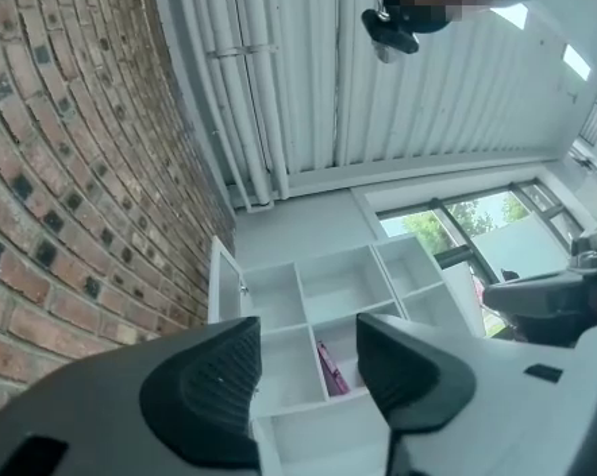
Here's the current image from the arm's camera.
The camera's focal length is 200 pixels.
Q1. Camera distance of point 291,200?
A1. 1.748 m.

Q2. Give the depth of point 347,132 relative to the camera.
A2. 1.517 m.

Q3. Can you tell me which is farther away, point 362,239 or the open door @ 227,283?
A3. Point 362,239.

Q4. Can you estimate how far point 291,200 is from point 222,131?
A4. 0.879 m.

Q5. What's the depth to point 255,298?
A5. 1.142 m.

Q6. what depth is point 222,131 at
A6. 0.976 m.

